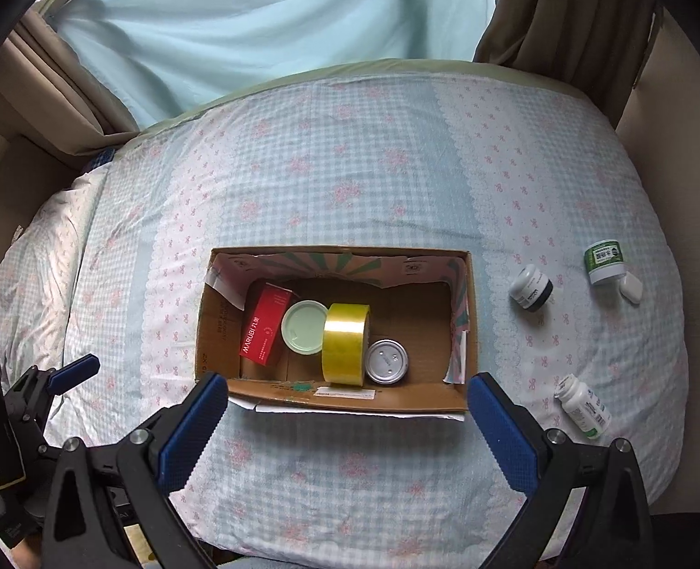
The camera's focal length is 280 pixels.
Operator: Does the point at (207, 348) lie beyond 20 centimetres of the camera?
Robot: Yep.
